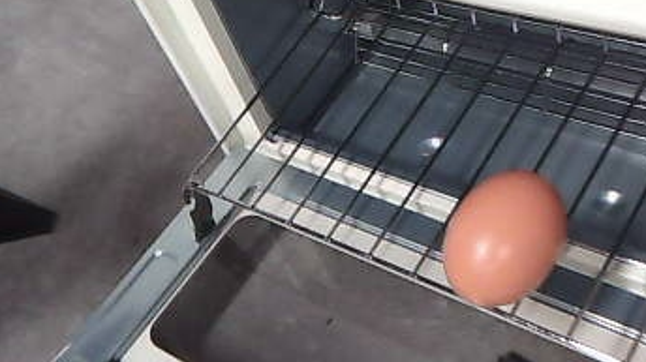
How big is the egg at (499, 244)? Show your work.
Actual size ≈ 6.1 cm
Endpoints: (471, 301), (536, 172)
Size in pixels = sqrt((536 - 471)^2 + (301 - 172)^2) = 144 px
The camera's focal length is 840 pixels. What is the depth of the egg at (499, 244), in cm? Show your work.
Distance = focal length * actual size / size in pixels = 840 * 6.1 / 144 = 35.6 cm
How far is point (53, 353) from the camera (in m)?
0.491
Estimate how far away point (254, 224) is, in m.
0.508
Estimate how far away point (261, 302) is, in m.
0.472
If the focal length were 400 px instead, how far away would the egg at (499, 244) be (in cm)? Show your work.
Distance = focal length * actual size / size in pixels = 400 * 6.1 / 144 = 16.9 cm
